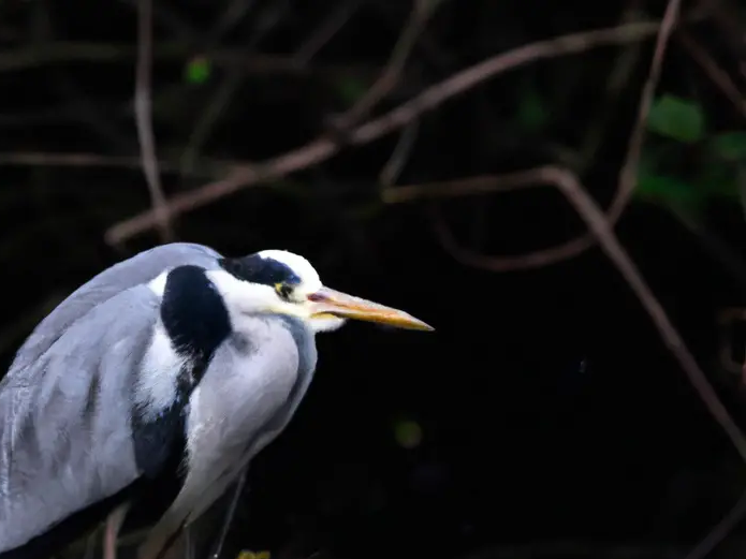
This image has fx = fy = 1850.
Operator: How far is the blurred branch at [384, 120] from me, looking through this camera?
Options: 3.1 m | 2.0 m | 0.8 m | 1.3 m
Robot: 2.0 m
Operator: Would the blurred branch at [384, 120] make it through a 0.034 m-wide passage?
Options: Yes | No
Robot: Yes
